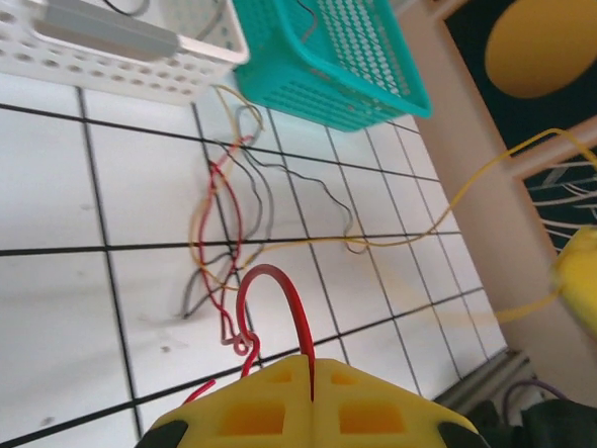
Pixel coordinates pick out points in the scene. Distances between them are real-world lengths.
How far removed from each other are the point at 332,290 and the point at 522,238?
1.499 feet

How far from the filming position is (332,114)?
0.482 meters

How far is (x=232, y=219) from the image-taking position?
351 mm

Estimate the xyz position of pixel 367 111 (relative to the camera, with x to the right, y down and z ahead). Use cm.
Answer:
(8.3, -13.4, 47.9)

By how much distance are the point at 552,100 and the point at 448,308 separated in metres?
0.400

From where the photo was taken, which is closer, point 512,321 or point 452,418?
point 452,418

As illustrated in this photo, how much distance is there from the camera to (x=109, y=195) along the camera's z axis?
0.282m

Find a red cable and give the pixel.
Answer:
(296, 308)

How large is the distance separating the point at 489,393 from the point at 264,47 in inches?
20.24

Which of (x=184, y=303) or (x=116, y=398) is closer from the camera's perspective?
(x=116, y=398)

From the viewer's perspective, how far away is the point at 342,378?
3.10 inches

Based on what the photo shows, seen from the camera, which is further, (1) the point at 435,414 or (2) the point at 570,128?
(2) the point at 570,128

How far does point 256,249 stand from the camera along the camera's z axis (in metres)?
0.356

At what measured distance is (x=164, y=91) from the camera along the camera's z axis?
0.331 metres

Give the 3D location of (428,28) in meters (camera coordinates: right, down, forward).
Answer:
(0.260, -0.390, 0.798)

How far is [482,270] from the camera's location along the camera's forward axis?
73.0 cm

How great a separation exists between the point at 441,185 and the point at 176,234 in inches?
24.01

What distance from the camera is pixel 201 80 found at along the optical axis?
0.330 metres
